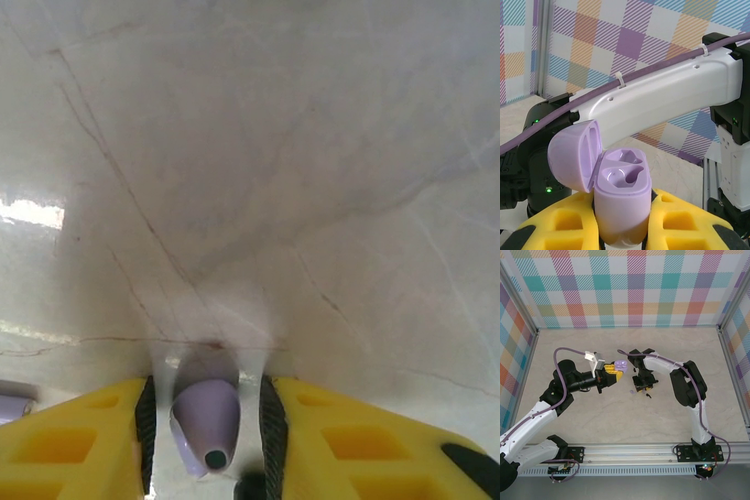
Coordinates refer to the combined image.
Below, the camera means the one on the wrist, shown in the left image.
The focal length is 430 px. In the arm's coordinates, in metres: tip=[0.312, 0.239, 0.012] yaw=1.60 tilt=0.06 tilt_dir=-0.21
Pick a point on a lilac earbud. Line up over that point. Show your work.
Lilac earbud: pixel (207, 410)
Spot straight below the gripper: (206, 400)
Offset right in the picture ≈ 0.001 m
Offset up in the picture ≈ 0.005 m (measured parallel to the ground, though from here the point appears below the landing spot)
Picture right, in the arm's axes = (cos(yaw), sin(yaw)) = (cos(1.60), sin(1.60)) = (-0.029, 1.000)
Picture up, in the arm's axes = (-sin(yaw), cos(yaw)) = (-1.000, -0.029)
Move = offset right × picture right + offset up × picture up = 0.001 × (-0.029, 1.000) + 0.005 × (-1.000, -0.029) = (-0.005, 0.001) m
New position = tip + move = (0.312, 0.239) + (-0.005, 0.001) = (0.307, 0.240) m
Length of the move = √((-0.005)² + 0.001²) = 0.005 m
Lined up to begin with (within 0.02 m)? 0.005 < 0.02, so yes
